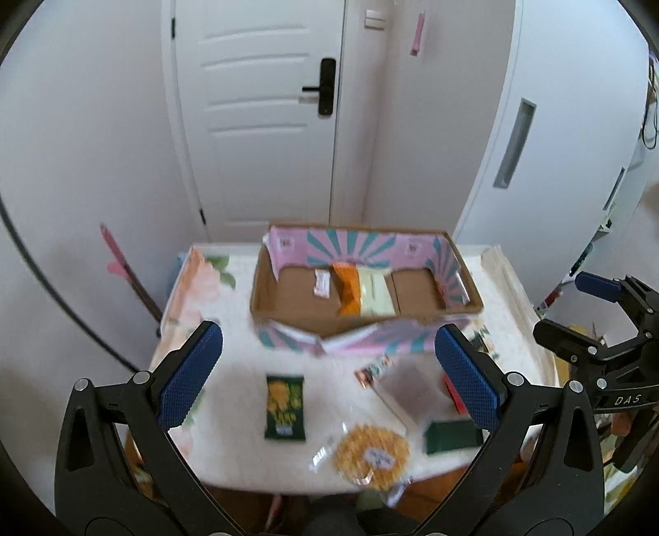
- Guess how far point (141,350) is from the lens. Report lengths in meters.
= 0.764
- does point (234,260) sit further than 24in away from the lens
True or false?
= false
